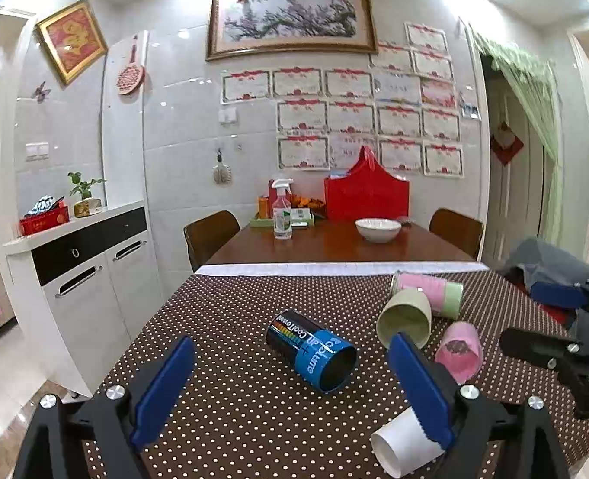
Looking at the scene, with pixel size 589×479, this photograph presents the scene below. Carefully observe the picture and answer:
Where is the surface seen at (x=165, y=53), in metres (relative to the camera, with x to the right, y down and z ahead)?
(-0.796, -1.203, 1.231)

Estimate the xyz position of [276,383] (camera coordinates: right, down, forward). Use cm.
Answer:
(-2.3, 17.8, 29.8)

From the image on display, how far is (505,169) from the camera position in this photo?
5.886ft

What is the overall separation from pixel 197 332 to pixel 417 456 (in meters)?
0.368

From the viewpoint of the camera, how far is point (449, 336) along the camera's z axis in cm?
28.1

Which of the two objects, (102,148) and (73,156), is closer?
(73,156)

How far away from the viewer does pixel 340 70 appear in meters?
1.250

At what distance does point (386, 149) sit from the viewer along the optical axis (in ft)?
4.435

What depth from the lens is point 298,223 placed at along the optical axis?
117.0cm

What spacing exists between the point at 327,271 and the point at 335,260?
88 millimetres

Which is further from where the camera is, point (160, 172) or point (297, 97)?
point (160, 172)

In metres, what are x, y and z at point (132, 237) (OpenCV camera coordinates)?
(-0.933, -0.033, 1.334)

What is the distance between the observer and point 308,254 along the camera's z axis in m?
0.784

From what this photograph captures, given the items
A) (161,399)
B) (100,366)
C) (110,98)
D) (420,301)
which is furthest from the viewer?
(110,98)

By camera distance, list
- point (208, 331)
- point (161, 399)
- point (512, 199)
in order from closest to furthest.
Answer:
point (161, 399) → point (208, 331) → point (512, 199)

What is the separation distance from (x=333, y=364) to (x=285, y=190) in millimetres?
751

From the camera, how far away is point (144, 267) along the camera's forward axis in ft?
4.701

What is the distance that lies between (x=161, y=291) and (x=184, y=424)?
158.3cm

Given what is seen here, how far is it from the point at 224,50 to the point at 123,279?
140.9cm

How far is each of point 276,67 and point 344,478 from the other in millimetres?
1616

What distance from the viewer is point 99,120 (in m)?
1.305

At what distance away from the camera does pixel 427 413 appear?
6.6 cm

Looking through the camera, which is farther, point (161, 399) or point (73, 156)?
point (73, 156)
